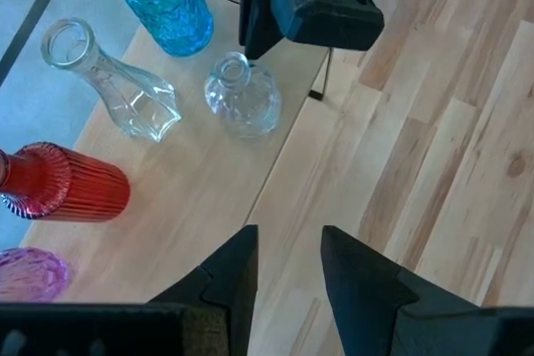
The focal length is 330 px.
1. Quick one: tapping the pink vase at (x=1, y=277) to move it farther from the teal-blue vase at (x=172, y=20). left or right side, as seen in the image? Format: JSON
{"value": "right"}
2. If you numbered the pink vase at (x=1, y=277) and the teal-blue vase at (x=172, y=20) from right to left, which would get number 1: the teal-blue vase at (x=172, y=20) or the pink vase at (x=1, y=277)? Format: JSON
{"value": "the teal-blue vase"}
